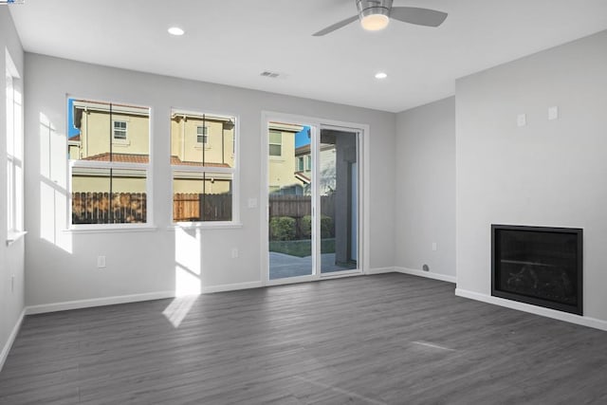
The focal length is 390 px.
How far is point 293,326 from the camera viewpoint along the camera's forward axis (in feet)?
12.0

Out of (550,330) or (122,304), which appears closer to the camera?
(550,330)

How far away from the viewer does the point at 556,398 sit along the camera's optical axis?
230 cm

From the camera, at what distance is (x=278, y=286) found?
5.40 meters

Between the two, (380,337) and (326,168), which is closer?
(380,337)

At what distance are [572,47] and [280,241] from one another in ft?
13.2

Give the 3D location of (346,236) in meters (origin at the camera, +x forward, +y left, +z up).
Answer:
(6.37, -0.70, -0.55)

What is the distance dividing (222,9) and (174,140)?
6.95ft

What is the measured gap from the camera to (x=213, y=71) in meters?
4.61

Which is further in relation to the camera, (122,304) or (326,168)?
(326,168)

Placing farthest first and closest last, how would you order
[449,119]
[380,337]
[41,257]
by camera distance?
[449,119], [41,257], [380,337]

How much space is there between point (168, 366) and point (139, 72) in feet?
11.2

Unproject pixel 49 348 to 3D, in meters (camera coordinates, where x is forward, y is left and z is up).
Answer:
(3.09, 1.99, -1.14)

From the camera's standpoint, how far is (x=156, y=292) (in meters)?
4.66

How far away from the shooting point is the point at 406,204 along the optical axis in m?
6.53

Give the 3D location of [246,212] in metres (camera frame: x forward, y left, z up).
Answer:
(5.29, 0.77, -0.14)

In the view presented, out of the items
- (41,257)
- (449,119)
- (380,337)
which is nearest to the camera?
(380,337)

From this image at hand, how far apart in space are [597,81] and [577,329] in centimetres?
227

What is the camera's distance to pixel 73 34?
11.9ft

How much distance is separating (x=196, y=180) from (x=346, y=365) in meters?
3.15

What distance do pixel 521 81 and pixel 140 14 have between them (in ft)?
12.5

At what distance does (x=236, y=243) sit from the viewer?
17.1 feet

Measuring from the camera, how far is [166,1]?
9.95 ft
